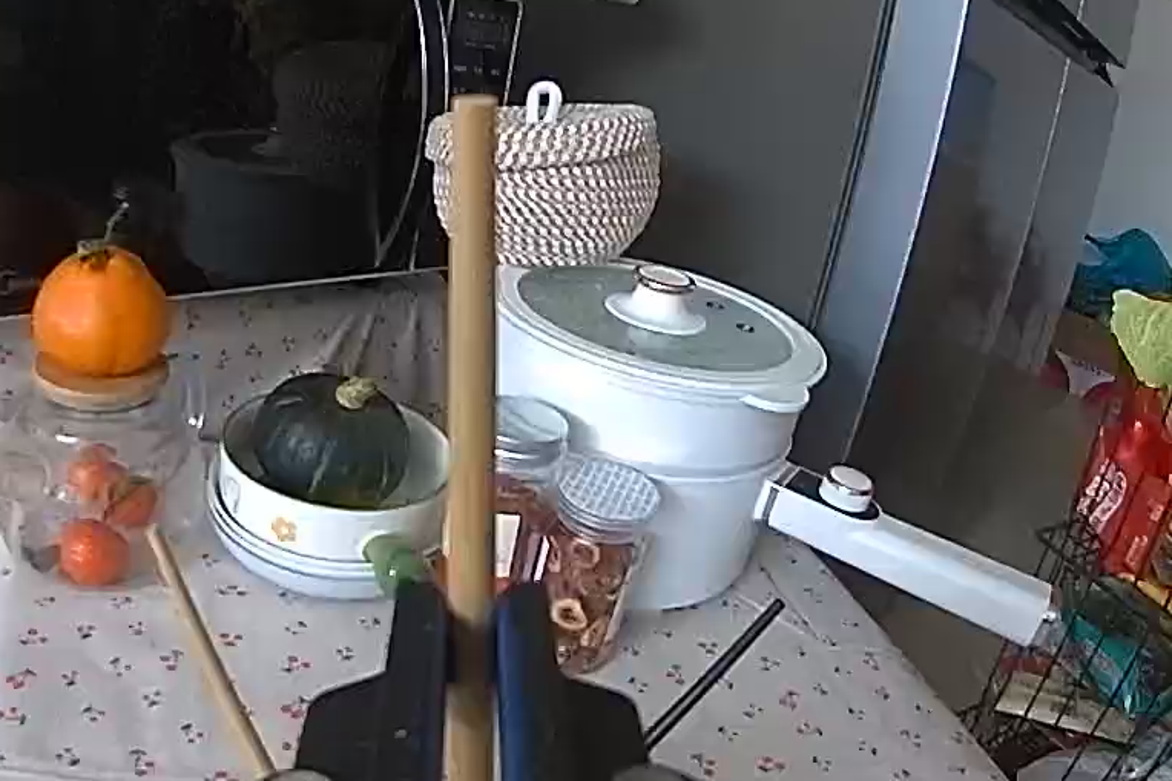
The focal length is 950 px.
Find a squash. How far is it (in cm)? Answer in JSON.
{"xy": [325, 434], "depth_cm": 56.4}
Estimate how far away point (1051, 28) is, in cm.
84.0
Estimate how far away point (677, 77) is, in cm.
85.6
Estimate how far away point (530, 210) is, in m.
0.621
